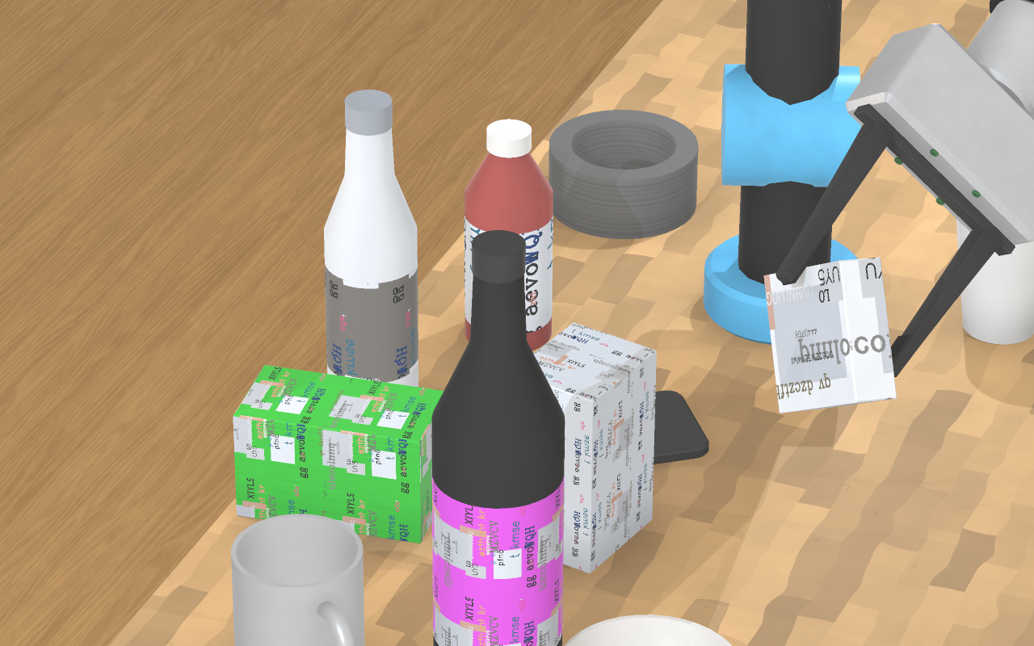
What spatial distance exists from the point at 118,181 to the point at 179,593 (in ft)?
6.930

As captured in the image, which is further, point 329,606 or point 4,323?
point 4,323

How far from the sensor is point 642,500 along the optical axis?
2.464 meters

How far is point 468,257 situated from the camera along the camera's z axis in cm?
264.0

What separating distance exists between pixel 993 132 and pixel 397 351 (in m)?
0.540

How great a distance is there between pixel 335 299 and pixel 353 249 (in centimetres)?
4.4

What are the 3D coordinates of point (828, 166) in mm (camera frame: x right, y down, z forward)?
(207, -104, 2612)

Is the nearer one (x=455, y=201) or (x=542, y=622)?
(x=542, y=622)

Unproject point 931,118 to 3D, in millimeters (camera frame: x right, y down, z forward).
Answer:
(224, -111, 2121)

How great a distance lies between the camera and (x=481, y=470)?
221.1 cm

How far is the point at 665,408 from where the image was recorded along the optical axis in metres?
2.584

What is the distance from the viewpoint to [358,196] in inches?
98.15

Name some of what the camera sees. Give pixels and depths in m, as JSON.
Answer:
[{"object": "bottle", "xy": [371, 255], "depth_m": 2.500}]

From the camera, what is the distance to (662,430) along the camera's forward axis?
2.561m

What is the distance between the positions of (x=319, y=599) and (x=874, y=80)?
44.3cm

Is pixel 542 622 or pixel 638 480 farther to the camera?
pixel 638 480

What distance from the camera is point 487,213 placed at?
260.7cm

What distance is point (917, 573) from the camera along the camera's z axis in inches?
95.85
